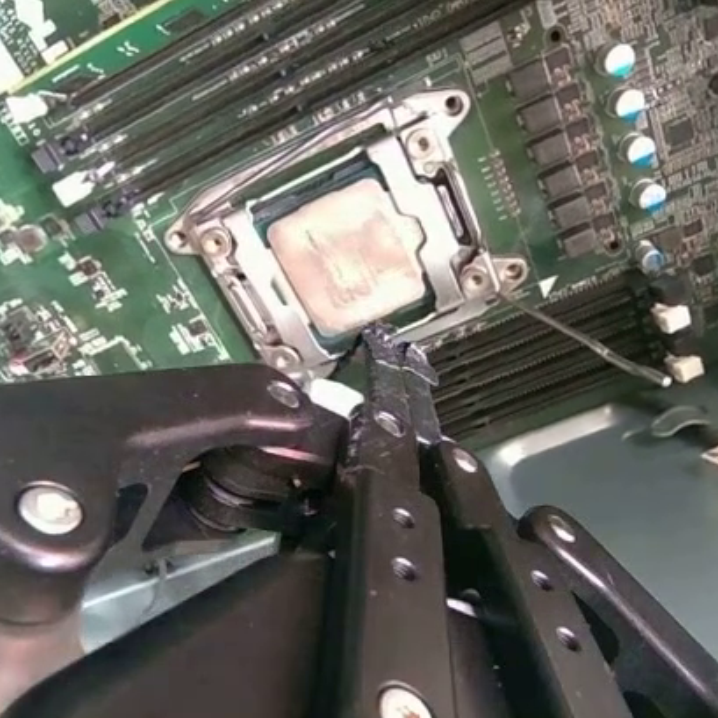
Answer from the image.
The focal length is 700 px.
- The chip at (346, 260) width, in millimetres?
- 44 millimetres.
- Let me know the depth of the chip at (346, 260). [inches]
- 8.6 inches.
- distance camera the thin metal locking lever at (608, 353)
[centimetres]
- 23.8 centimetres.
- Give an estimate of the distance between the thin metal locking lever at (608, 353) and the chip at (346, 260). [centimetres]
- 9.6 centimetres.
